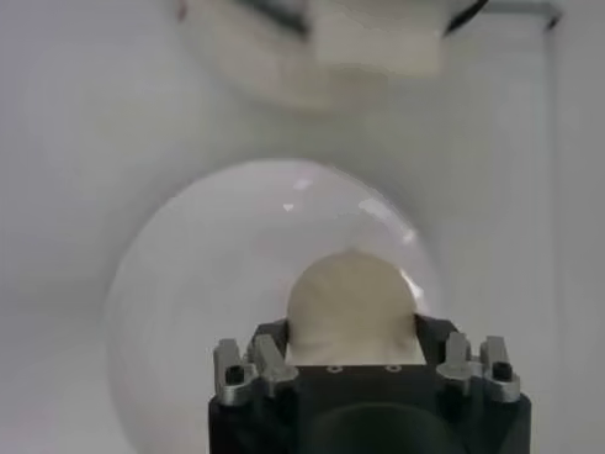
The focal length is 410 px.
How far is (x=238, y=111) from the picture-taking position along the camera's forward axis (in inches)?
15.53

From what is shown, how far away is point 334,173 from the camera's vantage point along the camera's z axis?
1.268ft

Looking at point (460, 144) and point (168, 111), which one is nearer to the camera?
point (168, 111)

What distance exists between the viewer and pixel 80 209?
35.9 cm

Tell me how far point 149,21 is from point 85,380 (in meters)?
0.320

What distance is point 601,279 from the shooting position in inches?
18.50

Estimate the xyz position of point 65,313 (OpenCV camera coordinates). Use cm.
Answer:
(-19.5, 7.2, 34.9)

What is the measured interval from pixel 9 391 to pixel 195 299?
0.156m

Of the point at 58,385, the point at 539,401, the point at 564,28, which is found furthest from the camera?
the point at 564,28

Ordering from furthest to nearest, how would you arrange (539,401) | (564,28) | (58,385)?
(564,28) → (539,401) → (58,385)

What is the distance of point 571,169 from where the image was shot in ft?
1.552

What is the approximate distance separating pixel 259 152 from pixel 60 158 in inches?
6.59

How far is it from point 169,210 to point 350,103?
0.207 metres

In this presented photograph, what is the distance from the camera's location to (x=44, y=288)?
348 millimetres

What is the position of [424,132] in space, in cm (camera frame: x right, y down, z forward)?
(13.4, -10.3, 43.5)

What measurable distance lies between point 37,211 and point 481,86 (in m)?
0.463

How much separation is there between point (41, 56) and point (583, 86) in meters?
0.594

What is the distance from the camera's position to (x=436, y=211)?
430 mm

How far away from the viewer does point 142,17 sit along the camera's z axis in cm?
38.4

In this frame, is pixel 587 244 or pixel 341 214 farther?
pixel 587 244

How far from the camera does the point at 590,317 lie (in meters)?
0.461

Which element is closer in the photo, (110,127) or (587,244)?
(110,127)

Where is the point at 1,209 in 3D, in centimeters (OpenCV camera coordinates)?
(-24.2, -1.4, 34.7)
